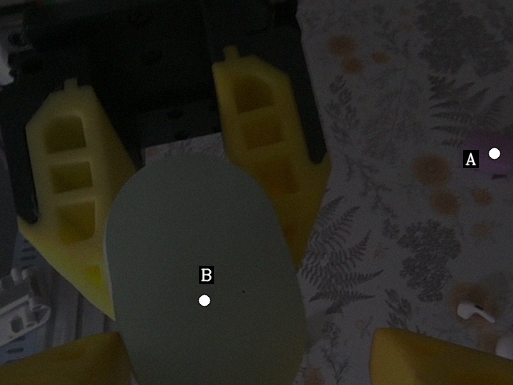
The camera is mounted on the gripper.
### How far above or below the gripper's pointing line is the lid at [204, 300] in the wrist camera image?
13 mm up

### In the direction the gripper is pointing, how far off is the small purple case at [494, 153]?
334 mm

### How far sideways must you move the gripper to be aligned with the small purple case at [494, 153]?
259 mm right

